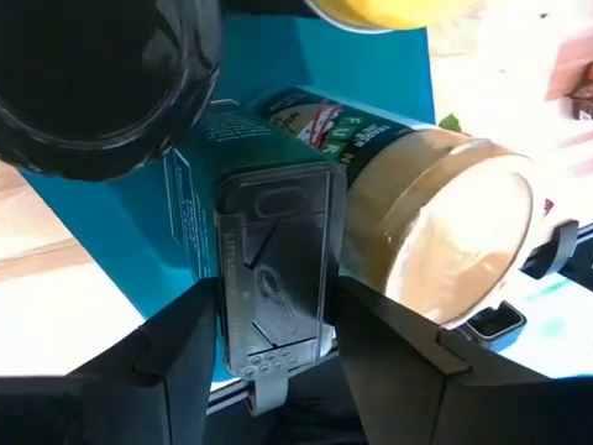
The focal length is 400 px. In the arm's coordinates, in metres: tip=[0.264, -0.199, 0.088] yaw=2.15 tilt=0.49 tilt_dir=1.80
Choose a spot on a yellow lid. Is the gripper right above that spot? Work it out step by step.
Yellow lid: at (407, 19)
Where the gripper would land: (280, 296)
Offset right in the picture ≈ 0.015 m
Offset up in the picture ≈ 0.068 m
Picture right, in the arm's axes = (cos(yaw), sin(yaw)) = (cos(2.15), sin(2.15)) = (-0.547, 0.837)
Picture up, in the arm's axes = (-sin(yaw), cos(yaw)) = (-0.837, -0.547)
Move = offset right * picture right + offset up * picture up = 0.015 * (-0.547, 0.837) + 0.068 * (-0.837, -0.547) = (-0.065, -0.025) m
New position = tip + move = (0.264, -0.199) + (-0.065, -0.025) = (0.199, -0.224) m
Length of the move = sqrt((-0.065)^2 + (-0.025)^2) = 0.070 m
Lined up (within 0.02 m)? 0.070 >= 0.02, so no
